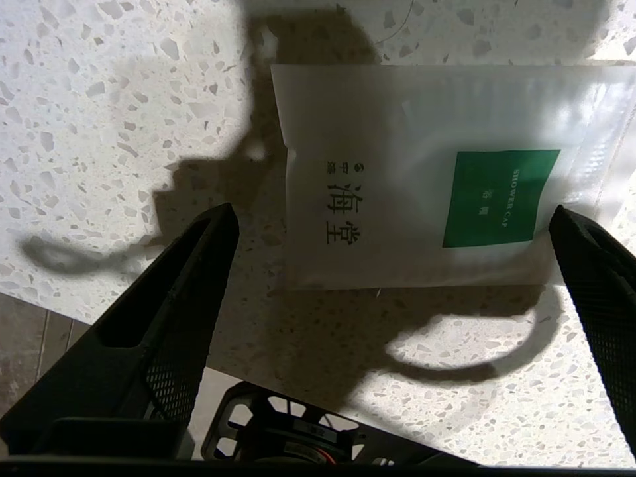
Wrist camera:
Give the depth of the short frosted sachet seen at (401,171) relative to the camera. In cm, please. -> The camera is 11.7 cm from the short frosted sachet seen at (401,171).
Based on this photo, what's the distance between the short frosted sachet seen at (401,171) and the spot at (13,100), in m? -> It comes to 0.109 m.
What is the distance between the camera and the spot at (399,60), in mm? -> Depth: 110 mm.
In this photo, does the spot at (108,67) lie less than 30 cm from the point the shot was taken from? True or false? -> true
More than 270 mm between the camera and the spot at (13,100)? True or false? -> false
